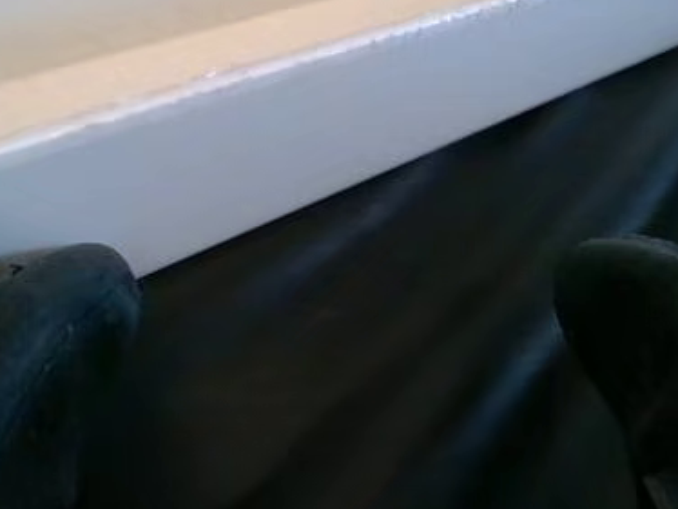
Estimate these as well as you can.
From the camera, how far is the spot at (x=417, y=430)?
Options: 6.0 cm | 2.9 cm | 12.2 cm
12.2 cm
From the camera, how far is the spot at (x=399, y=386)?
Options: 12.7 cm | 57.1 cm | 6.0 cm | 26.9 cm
12.7 cm
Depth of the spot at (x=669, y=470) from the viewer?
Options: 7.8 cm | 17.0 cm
7.8 cm
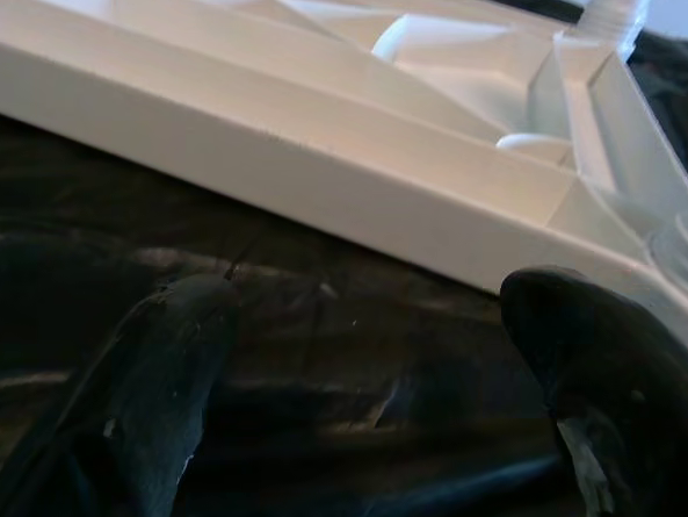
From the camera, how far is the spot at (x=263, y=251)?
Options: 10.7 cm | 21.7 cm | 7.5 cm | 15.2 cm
15.2 cm
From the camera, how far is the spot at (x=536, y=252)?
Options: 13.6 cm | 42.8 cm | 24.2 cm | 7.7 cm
13.6 cm
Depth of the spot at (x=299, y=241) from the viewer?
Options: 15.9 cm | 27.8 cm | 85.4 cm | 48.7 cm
15.9 cm
